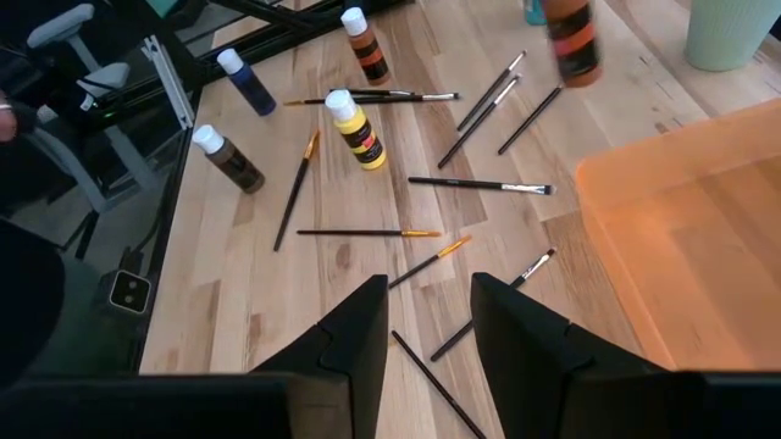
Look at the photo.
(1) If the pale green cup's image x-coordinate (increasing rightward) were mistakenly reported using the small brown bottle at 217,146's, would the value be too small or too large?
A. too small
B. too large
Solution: A.
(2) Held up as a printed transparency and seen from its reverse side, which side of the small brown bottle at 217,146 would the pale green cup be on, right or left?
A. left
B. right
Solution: A.
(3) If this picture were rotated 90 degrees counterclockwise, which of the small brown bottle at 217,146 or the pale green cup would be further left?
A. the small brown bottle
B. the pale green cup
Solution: B.
